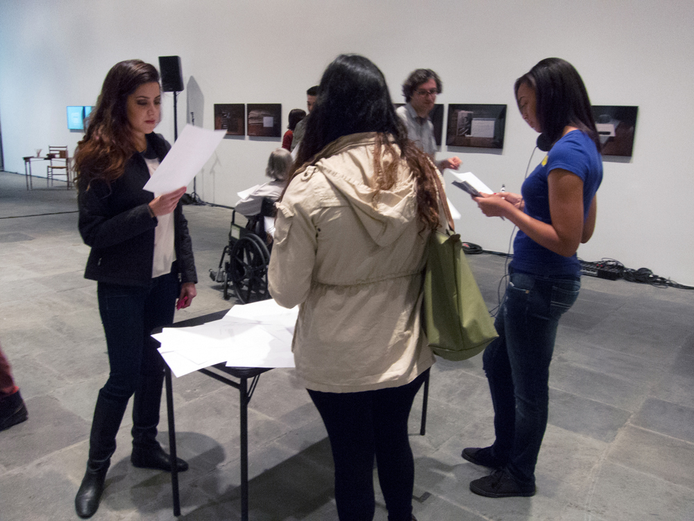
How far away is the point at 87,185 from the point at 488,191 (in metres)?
1.30

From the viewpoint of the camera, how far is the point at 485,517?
189 cm

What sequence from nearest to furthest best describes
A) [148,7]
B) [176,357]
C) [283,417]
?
1. [176,357]
2. [283,417]
3. [148,7]

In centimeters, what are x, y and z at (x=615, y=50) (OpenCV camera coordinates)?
(252, -197, 512)

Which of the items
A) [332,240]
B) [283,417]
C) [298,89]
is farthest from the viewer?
[298,89]

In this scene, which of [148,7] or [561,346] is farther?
[148,7]

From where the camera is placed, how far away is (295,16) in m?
7.54

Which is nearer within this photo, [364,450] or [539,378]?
[364,450]

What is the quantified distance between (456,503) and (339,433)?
2.95 ft

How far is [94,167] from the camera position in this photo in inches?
63.9

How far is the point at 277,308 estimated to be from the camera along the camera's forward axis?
185cm

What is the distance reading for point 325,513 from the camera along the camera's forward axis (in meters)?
1.89

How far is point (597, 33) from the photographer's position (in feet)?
17.0

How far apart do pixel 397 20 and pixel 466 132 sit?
1.62 m

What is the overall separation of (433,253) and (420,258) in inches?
1.6

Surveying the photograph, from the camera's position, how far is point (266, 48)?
7977mm

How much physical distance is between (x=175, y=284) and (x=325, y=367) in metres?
0.93

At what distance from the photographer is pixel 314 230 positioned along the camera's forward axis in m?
1.15

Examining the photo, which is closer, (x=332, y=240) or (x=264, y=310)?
(x=332, y=240)

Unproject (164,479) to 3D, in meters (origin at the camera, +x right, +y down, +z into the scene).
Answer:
(-0.68, 0.82, 2.04)

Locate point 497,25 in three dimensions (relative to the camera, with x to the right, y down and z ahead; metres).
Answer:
(1.57, -2.46, 5.71)

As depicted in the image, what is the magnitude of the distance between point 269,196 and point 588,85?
11.6ft

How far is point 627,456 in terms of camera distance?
7.60ft
